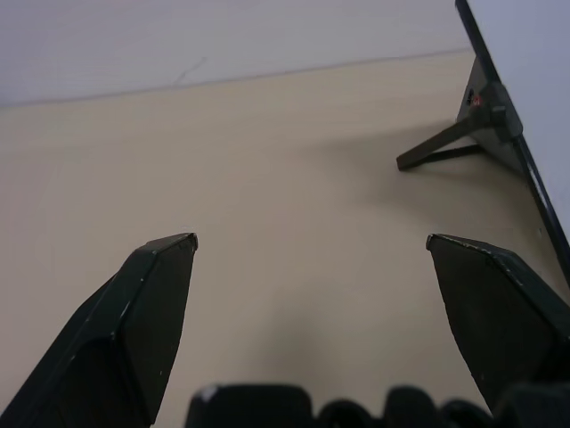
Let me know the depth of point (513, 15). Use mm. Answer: 196 millimetres
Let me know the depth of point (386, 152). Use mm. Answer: 298 millimetres
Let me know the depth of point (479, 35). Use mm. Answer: 189 millimetres
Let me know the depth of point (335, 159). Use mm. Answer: 297 millimetres
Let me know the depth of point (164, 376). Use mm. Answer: 75 millimetres
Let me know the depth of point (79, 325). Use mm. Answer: 60 millimetres
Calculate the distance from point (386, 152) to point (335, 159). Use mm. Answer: 44 millimetres
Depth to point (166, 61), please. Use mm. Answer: 411 millimetres
